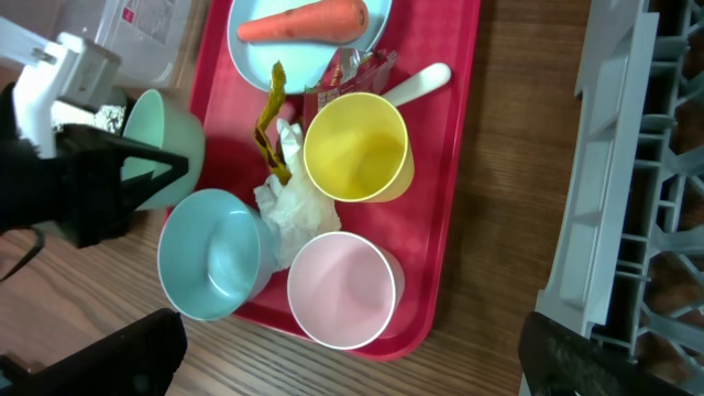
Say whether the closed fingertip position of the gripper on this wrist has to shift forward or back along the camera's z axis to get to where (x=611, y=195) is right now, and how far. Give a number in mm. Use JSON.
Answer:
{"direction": "forward", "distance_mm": 81}

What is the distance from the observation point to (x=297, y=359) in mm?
331

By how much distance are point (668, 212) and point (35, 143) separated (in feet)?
1.340

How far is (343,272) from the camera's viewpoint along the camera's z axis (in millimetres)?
305

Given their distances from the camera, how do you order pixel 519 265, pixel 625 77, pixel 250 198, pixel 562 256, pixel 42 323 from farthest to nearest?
pixel 42 323 > pixel 250 198 > pixel 519 265 > pixel 562 256 > pixel 625 77

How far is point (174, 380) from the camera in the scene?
379mm

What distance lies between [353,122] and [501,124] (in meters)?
0.124

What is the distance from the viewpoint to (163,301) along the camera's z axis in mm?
397

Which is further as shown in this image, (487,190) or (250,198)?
(250,198)

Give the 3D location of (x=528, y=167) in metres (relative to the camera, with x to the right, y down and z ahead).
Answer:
(0.144, -0.023, 0.283)

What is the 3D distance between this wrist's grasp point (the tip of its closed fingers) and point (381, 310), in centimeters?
20.7

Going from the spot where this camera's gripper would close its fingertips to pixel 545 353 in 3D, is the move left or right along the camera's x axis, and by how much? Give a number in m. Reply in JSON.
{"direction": "right", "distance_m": 0.046}

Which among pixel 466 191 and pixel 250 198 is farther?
pixel 250 198

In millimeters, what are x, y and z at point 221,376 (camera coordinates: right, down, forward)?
(-128, 181, 358)

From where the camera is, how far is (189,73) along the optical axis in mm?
432

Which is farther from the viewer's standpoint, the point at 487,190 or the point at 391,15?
the point at 391,15

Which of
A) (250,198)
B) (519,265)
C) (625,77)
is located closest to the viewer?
(625,77)

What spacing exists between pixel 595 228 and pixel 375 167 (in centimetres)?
17.4

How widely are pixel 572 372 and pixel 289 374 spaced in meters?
0.307

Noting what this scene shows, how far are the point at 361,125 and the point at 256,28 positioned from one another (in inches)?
7.22

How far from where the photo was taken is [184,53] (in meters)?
0.438

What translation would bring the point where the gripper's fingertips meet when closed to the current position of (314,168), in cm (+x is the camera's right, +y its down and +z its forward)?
(-2.5, -5.6, 16.6)

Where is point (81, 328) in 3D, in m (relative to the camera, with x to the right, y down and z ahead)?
(-0.331, 0.163, 0.438)

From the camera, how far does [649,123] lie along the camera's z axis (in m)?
0.235

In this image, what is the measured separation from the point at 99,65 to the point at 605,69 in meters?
0.321

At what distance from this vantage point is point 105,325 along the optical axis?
0.425 metres

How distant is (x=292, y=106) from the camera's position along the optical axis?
0.367 metres
